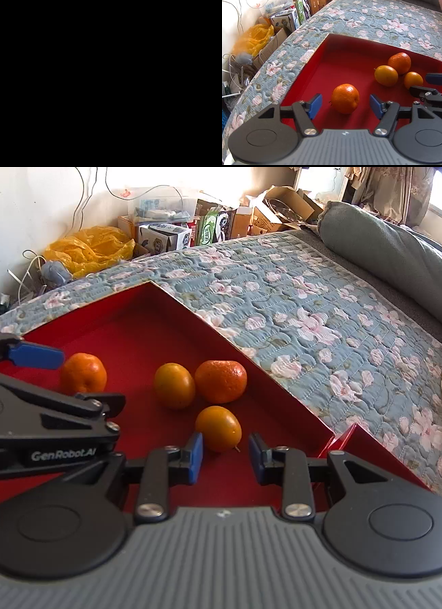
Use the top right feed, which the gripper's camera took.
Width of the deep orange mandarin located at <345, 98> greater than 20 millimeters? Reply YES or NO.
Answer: YES
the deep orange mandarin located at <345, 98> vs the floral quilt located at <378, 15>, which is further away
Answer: The floral quilt, it's more distant.
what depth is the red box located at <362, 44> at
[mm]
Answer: Roughly 221 millimeters.
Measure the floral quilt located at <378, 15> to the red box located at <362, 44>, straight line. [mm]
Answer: Close to 189 millimeters.
